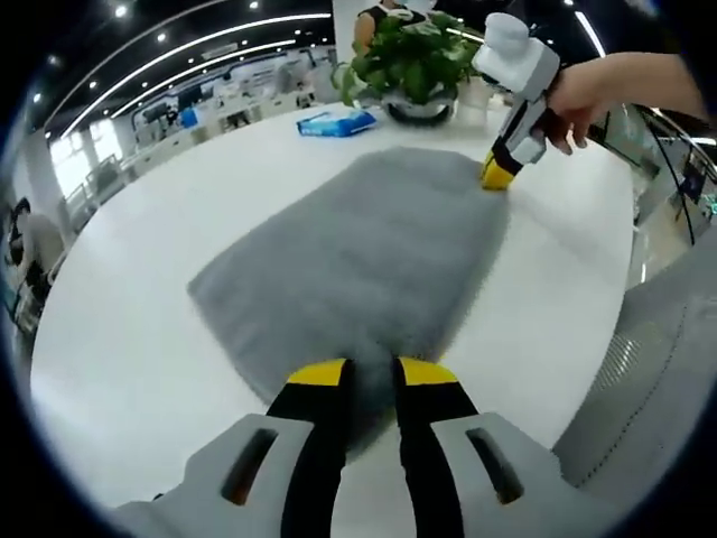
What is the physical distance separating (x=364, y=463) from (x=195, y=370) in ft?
0.42

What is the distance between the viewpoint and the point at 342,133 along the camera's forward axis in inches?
17.76

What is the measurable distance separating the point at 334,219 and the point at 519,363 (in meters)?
0.18

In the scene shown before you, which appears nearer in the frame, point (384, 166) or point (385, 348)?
point (385, 348)

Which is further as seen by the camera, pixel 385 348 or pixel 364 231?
pixel 364 231

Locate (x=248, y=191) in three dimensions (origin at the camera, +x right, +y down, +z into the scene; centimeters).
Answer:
(-17.6, -10.2, 30.8)

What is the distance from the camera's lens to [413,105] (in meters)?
0.45

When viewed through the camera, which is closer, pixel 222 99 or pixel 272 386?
pixel 272 386

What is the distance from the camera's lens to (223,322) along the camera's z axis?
0.14 m

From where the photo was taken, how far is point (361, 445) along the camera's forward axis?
0.309 feet

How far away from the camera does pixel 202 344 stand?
0.452 feet

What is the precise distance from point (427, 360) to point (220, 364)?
135 mm

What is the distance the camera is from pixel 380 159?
29.5 centimetres

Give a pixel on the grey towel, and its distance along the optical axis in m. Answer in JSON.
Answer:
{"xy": [360, 262], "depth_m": 0.172}

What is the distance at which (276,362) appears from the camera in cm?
12.1

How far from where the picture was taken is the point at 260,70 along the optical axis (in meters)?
3.61

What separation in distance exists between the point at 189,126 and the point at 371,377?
11.276 ft

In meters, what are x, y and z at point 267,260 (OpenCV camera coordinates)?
(-0.079, 0.000, 0.175)
